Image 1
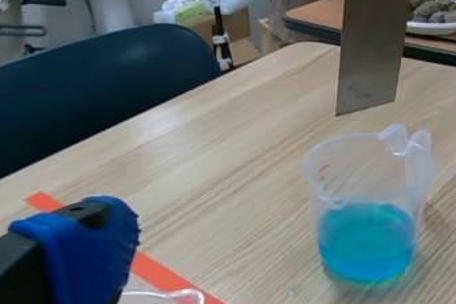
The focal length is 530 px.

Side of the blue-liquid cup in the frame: right.
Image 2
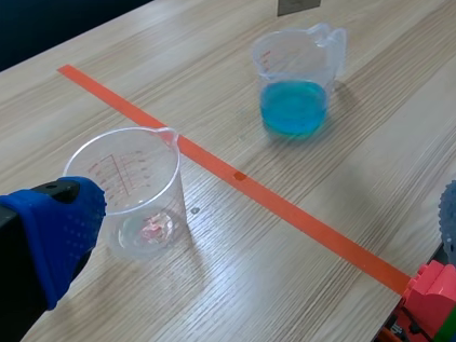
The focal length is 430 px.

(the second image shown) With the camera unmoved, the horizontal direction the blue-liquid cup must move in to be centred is left.
